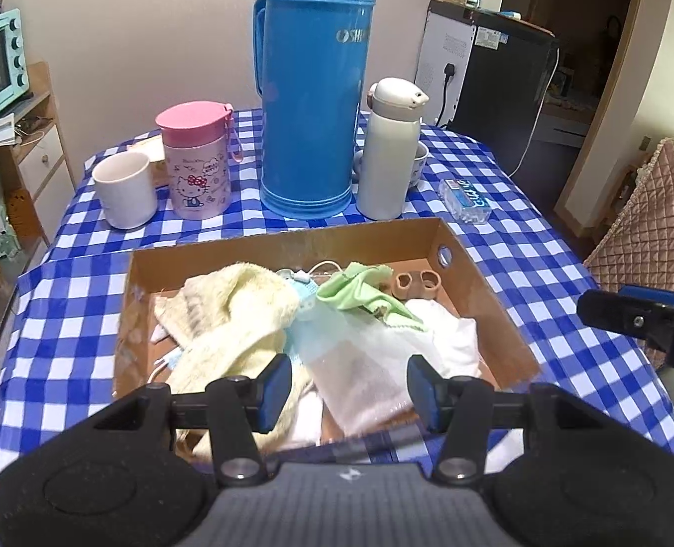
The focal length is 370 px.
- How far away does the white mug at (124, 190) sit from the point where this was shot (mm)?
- 400 millimetres or so.
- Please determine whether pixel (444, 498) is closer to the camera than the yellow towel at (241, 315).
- yes
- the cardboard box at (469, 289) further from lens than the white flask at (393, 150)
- no
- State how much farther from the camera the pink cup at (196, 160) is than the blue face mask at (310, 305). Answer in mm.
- Looks like 67 millimetres.
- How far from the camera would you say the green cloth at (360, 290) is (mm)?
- Approximately 329 millimetres.
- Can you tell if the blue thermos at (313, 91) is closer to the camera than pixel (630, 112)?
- yes
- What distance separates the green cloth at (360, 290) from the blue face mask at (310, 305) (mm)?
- About 51 millimetres, straight-line.
